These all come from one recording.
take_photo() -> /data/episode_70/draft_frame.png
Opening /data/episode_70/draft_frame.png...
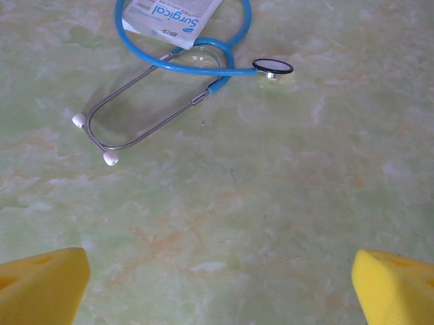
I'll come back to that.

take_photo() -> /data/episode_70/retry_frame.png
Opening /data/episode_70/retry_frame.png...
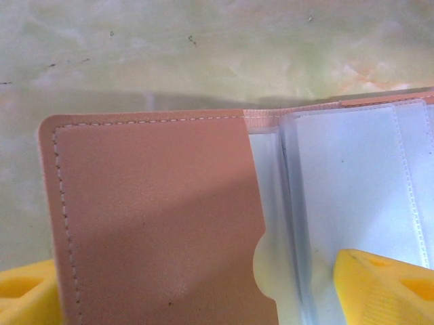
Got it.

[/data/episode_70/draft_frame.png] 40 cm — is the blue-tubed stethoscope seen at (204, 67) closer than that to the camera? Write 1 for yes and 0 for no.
1

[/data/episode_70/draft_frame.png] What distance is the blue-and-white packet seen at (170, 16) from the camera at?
Looks like 31.0 cm.

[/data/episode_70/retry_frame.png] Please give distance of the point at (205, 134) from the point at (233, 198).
The distance is about 2.3 cm.

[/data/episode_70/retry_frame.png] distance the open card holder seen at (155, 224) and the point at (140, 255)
0.9 cm

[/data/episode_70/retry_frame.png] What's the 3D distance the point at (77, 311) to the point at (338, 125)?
roughly 10.0 cm

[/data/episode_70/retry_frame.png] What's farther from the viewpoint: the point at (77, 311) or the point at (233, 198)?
I think the point at (233, 198).

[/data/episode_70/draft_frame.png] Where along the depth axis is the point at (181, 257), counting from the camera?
Estimated at 23.7 cm.

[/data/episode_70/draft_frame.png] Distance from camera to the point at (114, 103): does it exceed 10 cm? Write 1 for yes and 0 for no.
1

